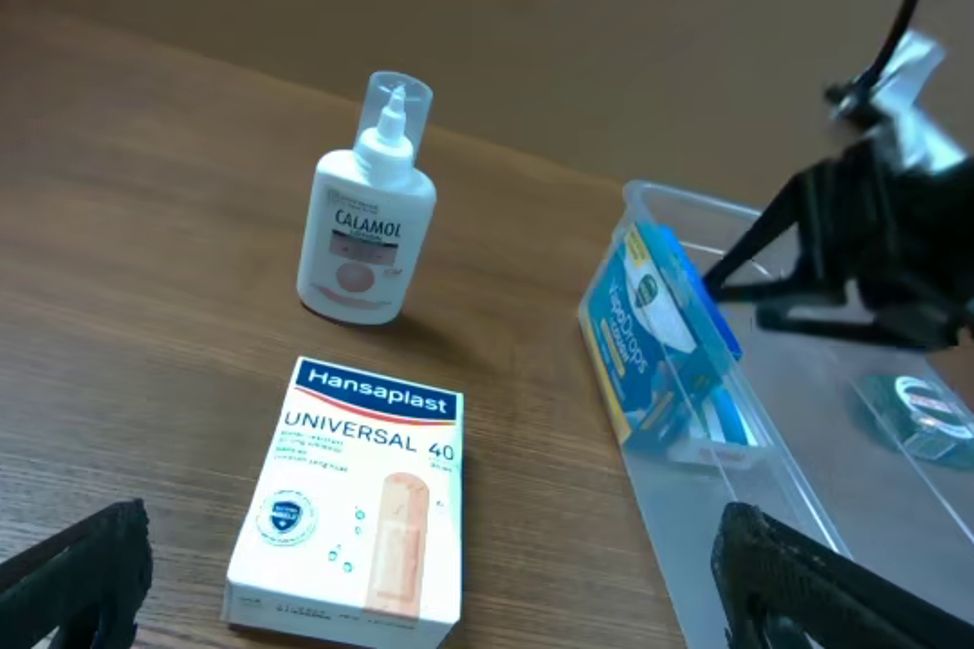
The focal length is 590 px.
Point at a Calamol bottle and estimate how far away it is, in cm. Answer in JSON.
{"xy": [359, 217], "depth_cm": 29.5}
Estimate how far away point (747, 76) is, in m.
0.544
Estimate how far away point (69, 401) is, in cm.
26.2
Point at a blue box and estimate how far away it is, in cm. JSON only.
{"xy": [655, 352], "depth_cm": 31.9}
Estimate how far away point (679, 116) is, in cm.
57.1
